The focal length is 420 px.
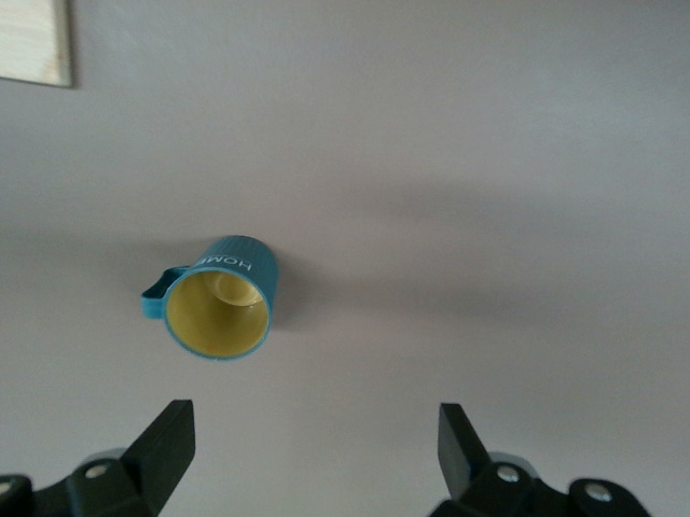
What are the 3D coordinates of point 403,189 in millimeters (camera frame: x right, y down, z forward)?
(53, -67, 393)

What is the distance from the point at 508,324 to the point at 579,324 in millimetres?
81

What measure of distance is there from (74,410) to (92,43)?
0.371 meters

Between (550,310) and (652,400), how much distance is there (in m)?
0.193

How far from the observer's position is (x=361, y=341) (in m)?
0.444

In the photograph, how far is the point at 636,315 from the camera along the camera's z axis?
0.454 m

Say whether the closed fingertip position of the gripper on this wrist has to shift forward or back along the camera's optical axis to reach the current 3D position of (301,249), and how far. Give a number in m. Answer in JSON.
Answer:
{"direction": "forward", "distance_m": 0.243}

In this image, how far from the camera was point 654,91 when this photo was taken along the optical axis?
376 millimetres

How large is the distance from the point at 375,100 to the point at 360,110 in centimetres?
1.6

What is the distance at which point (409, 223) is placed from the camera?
40.4cm

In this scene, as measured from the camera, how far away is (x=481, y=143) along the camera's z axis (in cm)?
38.3

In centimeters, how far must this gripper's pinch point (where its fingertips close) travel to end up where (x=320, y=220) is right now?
25.4

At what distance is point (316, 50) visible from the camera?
1.143 feet

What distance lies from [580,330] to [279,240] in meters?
0.340

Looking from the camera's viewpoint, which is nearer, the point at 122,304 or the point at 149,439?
the point at 149,439

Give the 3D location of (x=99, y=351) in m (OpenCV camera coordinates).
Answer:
(-0.258, 0.095, 0.430)

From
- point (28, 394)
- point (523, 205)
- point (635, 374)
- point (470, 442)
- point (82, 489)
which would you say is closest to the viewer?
point (82, 489)

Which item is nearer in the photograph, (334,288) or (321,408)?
(334,288)

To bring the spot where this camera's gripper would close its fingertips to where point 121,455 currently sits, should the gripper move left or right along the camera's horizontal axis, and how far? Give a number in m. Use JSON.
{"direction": "left", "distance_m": 0.052}

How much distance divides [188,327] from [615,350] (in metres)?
0.454

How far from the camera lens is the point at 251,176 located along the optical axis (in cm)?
38.0

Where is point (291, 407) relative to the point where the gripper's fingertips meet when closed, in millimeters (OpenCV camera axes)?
(-52, 106, 304)

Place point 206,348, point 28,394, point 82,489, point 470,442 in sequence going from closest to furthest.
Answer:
1. point 82,489
2. point 470,442
3. point 206,348
4. point 28,394

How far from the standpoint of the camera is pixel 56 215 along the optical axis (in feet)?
1.250

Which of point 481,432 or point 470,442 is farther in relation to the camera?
point 481,432

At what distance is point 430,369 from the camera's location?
46.1 centimetres

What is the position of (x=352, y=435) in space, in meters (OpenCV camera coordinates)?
(0.005, 0.205, 0.485)
